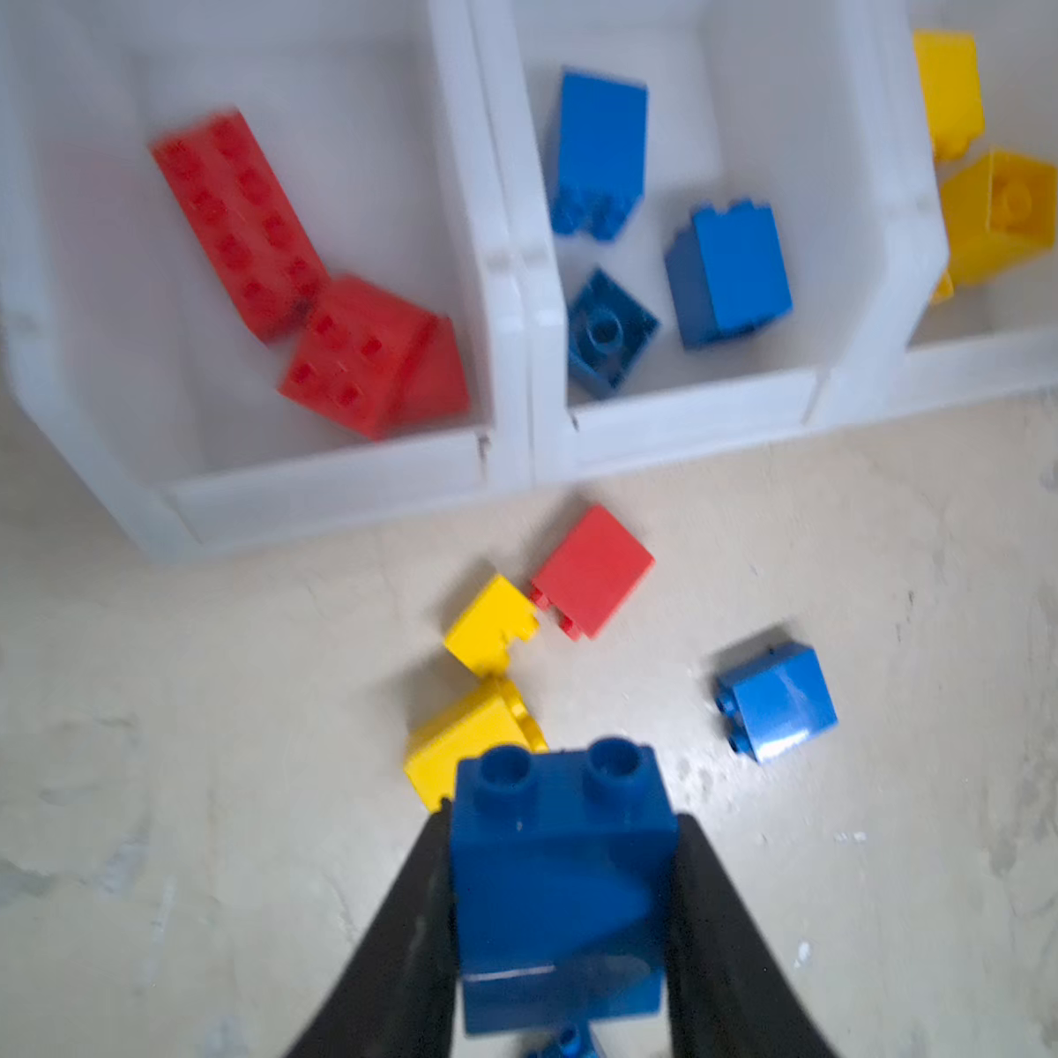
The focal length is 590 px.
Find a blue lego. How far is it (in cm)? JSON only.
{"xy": [562, 843], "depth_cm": 7.7}
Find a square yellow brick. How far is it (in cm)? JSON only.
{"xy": [486, 721], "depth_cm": 20.0}
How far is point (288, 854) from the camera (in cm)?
21.7
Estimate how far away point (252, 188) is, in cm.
19.8
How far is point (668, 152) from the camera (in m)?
0.247
